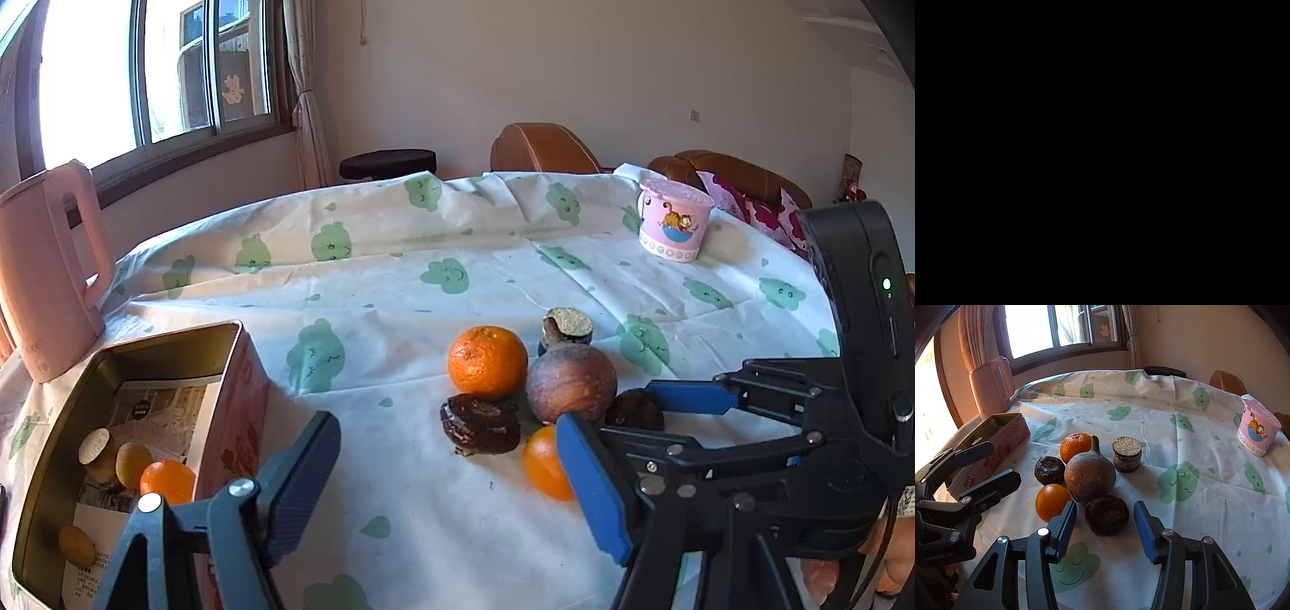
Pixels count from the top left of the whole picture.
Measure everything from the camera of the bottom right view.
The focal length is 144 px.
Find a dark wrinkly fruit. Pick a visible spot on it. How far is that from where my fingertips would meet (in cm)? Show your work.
Where the fingertips would meet: at (1105, 506), depth ≈ 12.9 cm
Dark wrinkly fruit: at (1106, 515), depth ≈ 11.1 cm
Forward = object depth - fingertip depth = 11.1 - 12.9 = -1.8 cm
Right of the fingertips ≈ 0.1 cm
Down from the fingertips ≈ 0.2 cm
Straight-line distance = √(forward² + right² + down²) = √((-1.8)² + 0.1² + 0.2²) = 1.8 cm
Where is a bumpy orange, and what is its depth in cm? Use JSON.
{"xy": [1075, 446], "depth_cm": 16.0}
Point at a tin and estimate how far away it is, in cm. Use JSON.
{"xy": [1007, 438], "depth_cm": 20.6}
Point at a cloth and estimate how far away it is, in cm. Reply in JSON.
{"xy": [1148, 422], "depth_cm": 23.7}
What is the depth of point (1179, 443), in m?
0.189
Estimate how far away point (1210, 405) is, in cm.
23.8
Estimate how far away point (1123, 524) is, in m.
0.110
